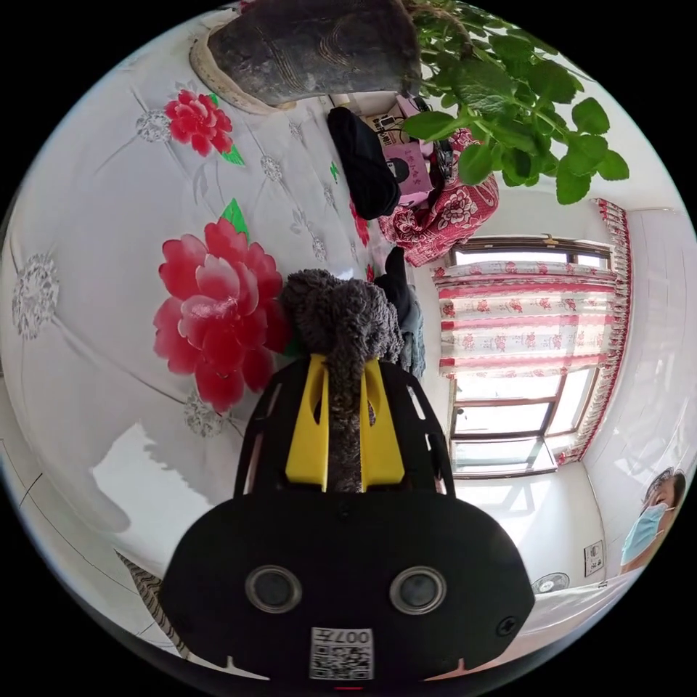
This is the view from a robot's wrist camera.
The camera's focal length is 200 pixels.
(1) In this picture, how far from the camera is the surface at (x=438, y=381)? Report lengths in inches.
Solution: approximately 78.0 in
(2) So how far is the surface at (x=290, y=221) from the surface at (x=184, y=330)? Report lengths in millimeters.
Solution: approximately 157 mm
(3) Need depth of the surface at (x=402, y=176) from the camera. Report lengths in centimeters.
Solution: approximately 48.8 cm
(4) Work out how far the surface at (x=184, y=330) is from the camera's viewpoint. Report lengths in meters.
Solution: approximately 0.088 m
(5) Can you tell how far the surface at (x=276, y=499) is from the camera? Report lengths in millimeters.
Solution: approximately 47 mm
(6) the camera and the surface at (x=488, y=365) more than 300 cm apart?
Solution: no
